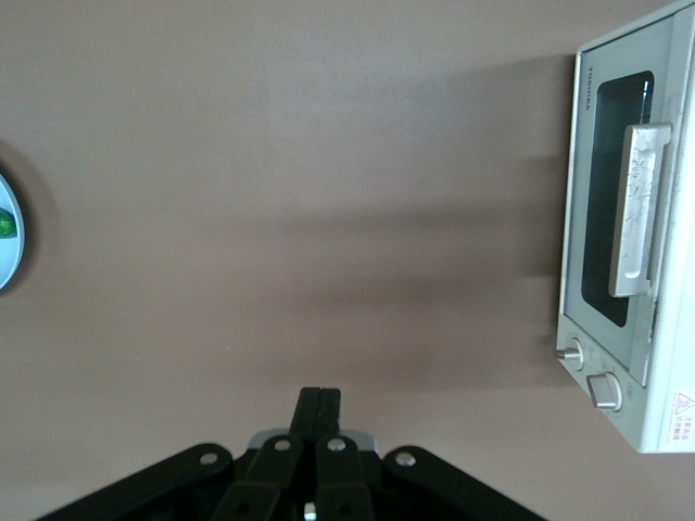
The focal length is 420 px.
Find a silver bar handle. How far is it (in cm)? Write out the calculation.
Position in the image: (635, 210)
Edges: (629, 297), (649, 124)
Size in the image = √((649 − 629)² + (297 − 124)²) = 174 px
Physical size ≈ 13.5 cm
Distance = focal length × physical size / size in the image = 420 × 13.5 / 174 = 32.6 cm
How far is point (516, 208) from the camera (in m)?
0.511
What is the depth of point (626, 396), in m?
0.382
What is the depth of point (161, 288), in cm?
55.7
